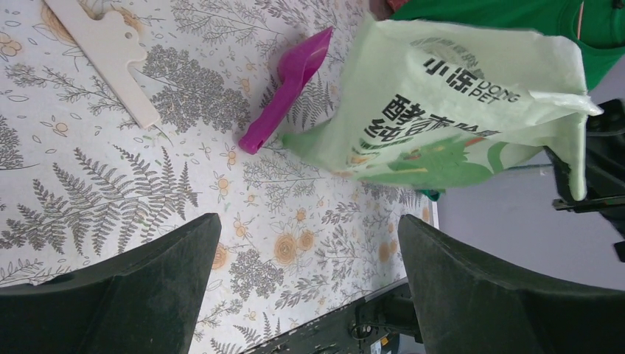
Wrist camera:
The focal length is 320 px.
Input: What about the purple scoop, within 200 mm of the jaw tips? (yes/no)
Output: No.
